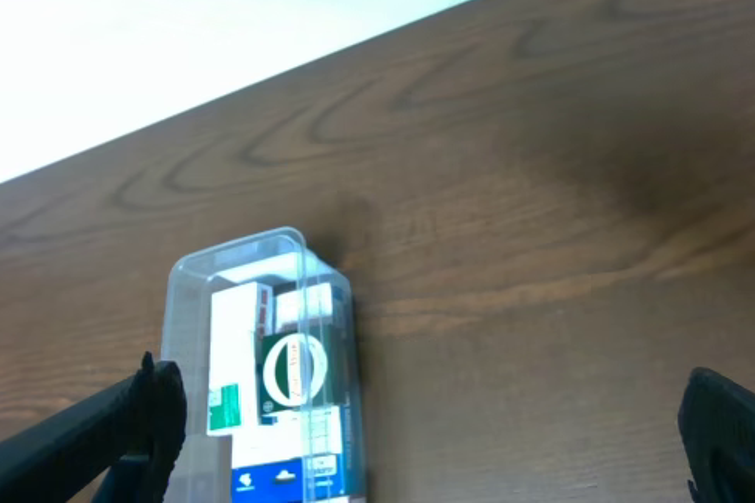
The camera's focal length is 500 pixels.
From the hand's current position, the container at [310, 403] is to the left.
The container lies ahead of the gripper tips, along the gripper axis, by 22.2 centimeters.
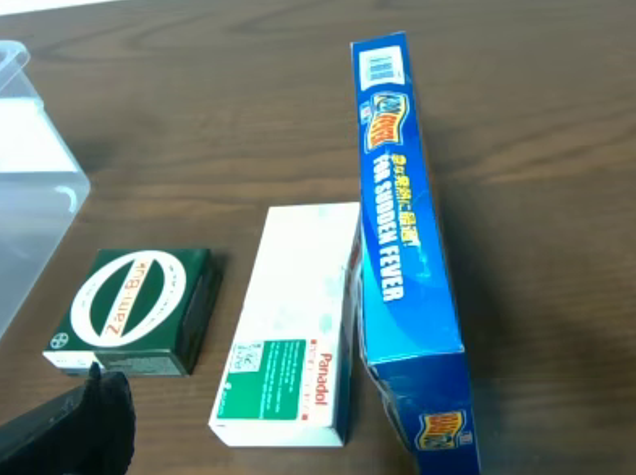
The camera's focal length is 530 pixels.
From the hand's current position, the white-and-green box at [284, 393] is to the left.
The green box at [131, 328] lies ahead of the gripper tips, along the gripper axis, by 12.6 centimeters.
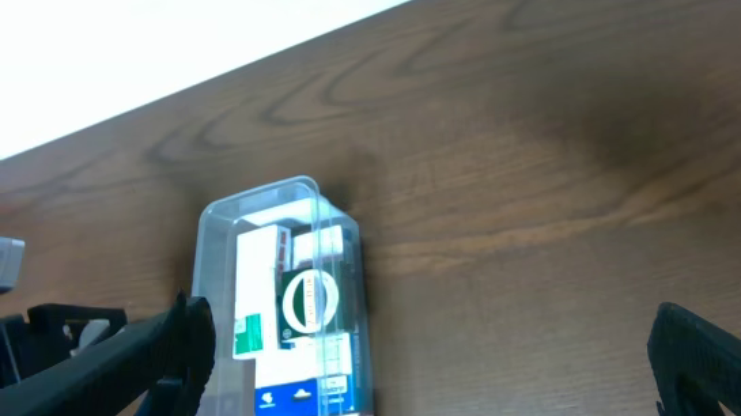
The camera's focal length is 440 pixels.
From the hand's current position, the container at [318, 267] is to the left.
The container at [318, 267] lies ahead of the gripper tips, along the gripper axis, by 26.5 centimeters.
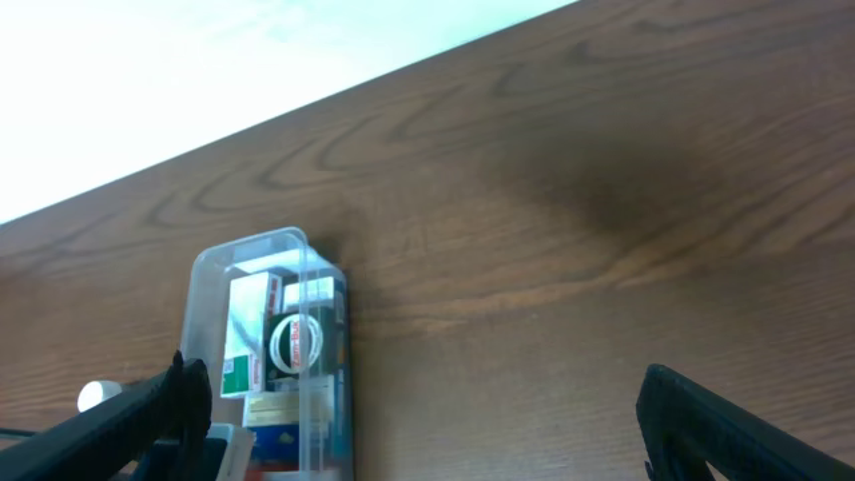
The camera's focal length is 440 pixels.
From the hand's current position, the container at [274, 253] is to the left.
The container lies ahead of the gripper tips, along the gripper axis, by 31.6 centimeters.
